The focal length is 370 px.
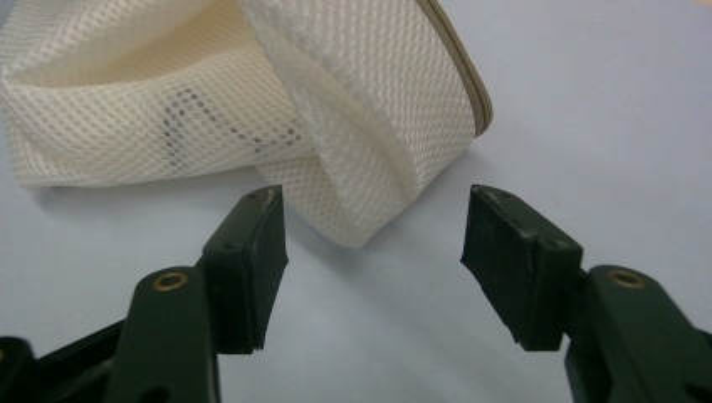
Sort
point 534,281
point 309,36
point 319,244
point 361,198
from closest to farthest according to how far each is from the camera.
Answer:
point 534,281, point 309,36, point 361,198, point 319,244

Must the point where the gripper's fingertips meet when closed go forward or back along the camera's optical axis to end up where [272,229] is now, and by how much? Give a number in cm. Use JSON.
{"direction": "back", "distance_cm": 2.3}

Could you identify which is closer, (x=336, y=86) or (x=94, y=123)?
(x=336, y=86)

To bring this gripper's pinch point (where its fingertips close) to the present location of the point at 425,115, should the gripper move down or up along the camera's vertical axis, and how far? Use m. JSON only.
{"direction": "up", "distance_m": 0.039}

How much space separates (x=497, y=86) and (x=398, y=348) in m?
0.160

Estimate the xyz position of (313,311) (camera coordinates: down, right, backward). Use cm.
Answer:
(4.7, -1.8, -15.7)

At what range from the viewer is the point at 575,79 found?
0.702 feet

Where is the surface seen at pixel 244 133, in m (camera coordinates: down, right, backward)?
(-0.029, -0.048, -0.158)

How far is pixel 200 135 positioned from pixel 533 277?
0.468ft

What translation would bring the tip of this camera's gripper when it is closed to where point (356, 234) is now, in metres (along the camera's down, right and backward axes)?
(0.007, -0.008, -0.036)

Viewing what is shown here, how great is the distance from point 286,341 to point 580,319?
0.379ft

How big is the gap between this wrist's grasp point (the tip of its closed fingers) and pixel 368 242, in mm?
60

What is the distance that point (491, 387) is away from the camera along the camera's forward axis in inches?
5.36

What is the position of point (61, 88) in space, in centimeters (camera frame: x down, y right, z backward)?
(-4.9, -12.8, -15.8)

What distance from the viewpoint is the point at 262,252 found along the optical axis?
0.079 m

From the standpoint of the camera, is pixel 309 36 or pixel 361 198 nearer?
pixel 309 36

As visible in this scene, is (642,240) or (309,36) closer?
(309,36)

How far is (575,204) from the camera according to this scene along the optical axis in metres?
0.173

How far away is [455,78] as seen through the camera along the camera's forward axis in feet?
0.456

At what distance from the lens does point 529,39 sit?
9.24 inches

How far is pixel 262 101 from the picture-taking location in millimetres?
160

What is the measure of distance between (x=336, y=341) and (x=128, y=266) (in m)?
0.108

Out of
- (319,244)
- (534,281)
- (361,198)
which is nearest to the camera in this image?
(534,281)

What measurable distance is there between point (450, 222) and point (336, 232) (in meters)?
0.055

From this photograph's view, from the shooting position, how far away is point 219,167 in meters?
0.171

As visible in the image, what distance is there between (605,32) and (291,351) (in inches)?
10.45

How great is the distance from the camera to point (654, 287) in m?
0.063
